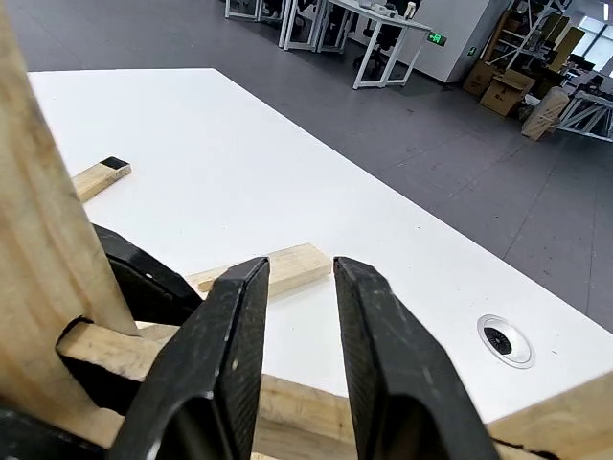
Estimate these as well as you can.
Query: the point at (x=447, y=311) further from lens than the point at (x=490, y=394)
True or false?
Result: true
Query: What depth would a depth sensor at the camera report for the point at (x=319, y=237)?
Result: 29.1 cm
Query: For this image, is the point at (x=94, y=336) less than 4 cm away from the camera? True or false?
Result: false
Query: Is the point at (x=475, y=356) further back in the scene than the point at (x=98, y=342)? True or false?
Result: true
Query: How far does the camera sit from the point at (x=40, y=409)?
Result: 6.6 cm
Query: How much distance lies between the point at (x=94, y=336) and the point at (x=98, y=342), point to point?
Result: 0.2 cm
